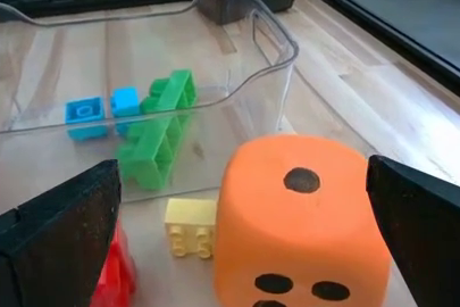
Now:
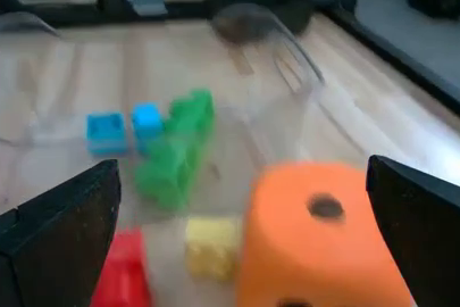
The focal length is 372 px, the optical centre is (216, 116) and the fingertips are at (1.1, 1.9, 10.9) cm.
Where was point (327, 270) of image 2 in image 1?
[304, 244]
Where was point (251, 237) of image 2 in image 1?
[225, 214]
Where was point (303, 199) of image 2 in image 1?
[280, 174]
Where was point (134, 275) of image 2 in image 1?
[112, 257]
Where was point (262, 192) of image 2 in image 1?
[237, 168]
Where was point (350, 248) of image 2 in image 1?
[328, 222]
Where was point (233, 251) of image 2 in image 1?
[214, 230]
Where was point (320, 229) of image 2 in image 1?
[298, 204]
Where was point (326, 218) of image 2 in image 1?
[303, 193]
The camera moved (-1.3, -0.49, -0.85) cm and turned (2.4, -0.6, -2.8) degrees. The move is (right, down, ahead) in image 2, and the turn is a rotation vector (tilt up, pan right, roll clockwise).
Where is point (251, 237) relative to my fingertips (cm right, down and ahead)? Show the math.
Match in image 1: (225, 214)
Lens distortion: small
Without the rotation = (225, 214) rotated by (-2.4, 0.6, 2.8) degrees = (224, 231)
Parallax in x = 224 − 251 = -27 px
Pixels from centre = 224 − 216 = 8 px
Depth = (focal length × move right − pixels from centre × move ahead) ÷ parallax = (372 × (-1.3) − 8 × (-0.85)) ÷ (-27) = (-483.6 − (-6.8)) ÷ (-27) = -476.8 ÷ (-27) = 17.7 cm
Right of the camera = (x − centre x) × depth ÷ focal length = (251 − 216) × 17.7 ÷ 372 = 1.7 cm
Down from the camera = (y − centre y) × depth ÷ focal length = (237 − 116) × 17.7 ÷ 372 = 5.8 cm
From the fingertips = (right, down, depth) − fingertips = (1.7, 5.8, 17.7) − (1.1, 1.9, 10.9) = (0.6, 3.9, 6.8) cm
Between the fingers? no
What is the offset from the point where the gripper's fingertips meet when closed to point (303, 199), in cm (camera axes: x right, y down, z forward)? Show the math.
Match in image 1: (280, 174)
Lens distortion: small
Without the rotation = (280, 174) rotated by (-2.4, 0.6, 2.8) degrees = (281, 193)
Parallax in x = 281 − 303 = -22 px
Pixels from centre = 281 − 216 = 65 px
Depth = (focal length × move right − pixels from centre × move ahead) ÷ parallax = (372 × (-1.3) − 65 × (-0.85)) ÷ (-22) = (-483.6 − (-55.25)) ÷ (-22) = -428.35 ÷ (-22) = 19.5 cm
Right of the camera = (x − centre x) × depth ÷ focal length = (303 − 216) × 19.5 ÷ 372 = 4.6 cm
Down from the camera = (y − centre y) × depth ÷ focal length = (199 − 116) × 19.5 ÷ 372 = 4.4 cm
From the fingertips = (right, down, depth) − fingertips = (4.6, 4.4, 19.5) − (1.1, 1.9, 10.9) = (3.5, 2.5, 8.6) cm
Between the fingers? no
